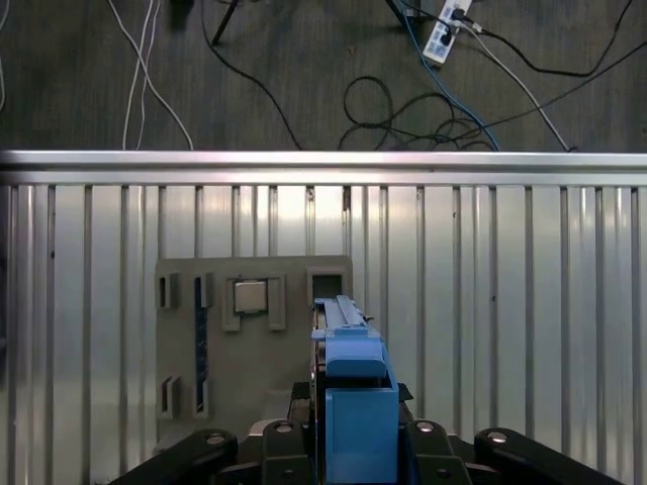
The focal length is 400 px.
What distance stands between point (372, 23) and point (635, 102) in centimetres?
91.2

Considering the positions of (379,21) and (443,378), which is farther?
(379,21)

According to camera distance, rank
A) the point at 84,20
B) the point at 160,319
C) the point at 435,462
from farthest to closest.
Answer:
the point at 84,20 > the point at 160,319 > the point at 435,462

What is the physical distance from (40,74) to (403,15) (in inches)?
46.51

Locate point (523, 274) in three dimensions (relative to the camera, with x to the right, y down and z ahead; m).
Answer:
(0.222, 0.030, 0.439)

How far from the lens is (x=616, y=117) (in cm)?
131.8

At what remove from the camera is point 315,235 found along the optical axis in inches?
17.18

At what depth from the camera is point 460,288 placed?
0.44 metres

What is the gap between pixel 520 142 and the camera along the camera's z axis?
4.283 ft

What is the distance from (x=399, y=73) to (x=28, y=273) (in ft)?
3.92

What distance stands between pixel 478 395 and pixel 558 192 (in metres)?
0.24

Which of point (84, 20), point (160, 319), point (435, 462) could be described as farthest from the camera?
point (84, 20)

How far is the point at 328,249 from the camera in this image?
1.431 ft

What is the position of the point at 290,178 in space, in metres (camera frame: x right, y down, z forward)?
(-0.033, -0.075, 0.437)

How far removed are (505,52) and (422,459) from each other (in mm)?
1517

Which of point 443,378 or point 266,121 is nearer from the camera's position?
point 443,378

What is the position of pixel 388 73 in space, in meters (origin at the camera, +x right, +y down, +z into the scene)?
(0.219, -0.563, 1.295)

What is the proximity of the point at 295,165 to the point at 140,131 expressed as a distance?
1051mm

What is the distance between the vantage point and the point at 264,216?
436mm

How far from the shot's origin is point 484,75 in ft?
4.27

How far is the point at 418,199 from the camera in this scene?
44.4cm

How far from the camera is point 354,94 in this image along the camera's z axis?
129.3cm

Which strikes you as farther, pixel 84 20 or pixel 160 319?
pixel 84 20
